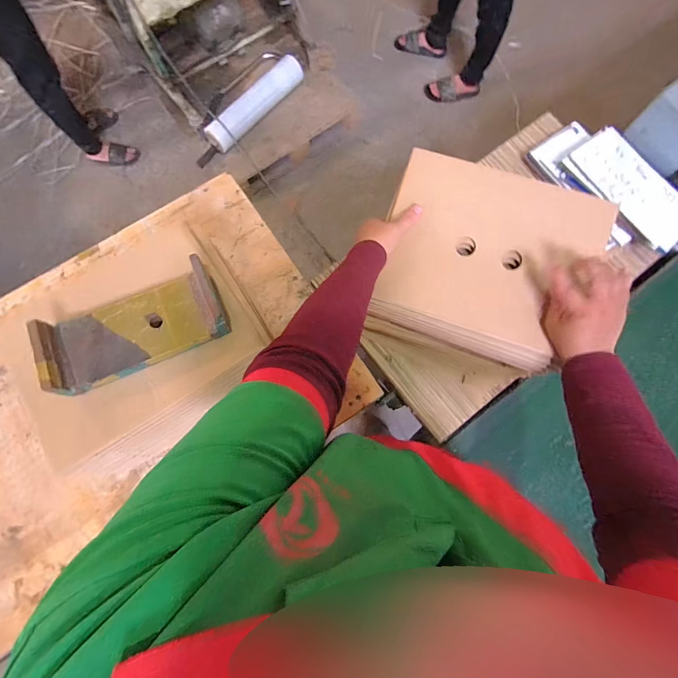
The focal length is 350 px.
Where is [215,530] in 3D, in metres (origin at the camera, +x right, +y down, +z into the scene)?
(-0.064, 0.100, 0.180)

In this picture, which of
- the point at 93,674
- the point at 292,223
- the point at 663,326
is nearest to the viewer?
the point at 93,674

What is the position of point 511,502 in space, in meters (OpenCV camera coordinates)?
(0.141, 0.134, 0.283)

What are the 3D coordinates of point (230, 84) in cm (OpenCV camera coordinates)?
(-51.6, -121.3, 164.7)

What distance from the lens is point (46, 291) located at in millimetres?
733

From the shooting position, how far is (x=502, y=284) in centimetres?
52.0

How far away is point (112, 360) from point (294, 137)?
145.1 cm

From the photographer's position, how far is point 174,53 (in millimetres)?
1512

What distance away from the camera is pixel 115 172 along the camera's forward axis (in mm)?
1739

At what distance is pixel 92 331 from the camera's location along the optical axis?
18.61 inches

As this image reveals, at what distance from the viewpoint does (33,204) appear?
171.6 cm

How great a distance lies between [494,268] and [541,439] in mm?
397

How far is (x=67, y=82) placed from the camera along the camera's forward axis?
1732 millimetres

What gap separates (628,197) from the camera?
0.692 metres

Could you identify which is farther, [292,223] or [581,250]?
[292,223]

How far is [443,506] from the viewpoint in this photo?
274 mm

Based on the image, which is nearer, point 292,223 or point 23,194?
point 292,223

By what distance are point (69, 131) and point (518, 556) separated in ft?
7.286

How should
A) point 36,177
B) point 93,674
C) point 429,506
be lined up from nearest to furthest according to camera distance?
1. point 93,674
2. point 429,506
3. point 36,177

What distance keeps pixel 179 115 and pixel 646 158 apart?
6.010 ft

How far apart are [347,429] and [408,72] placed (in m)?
1.845

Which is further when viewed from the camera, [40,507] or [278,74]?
[278,74]

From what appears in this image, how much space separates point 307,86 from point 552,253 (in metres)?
1.558
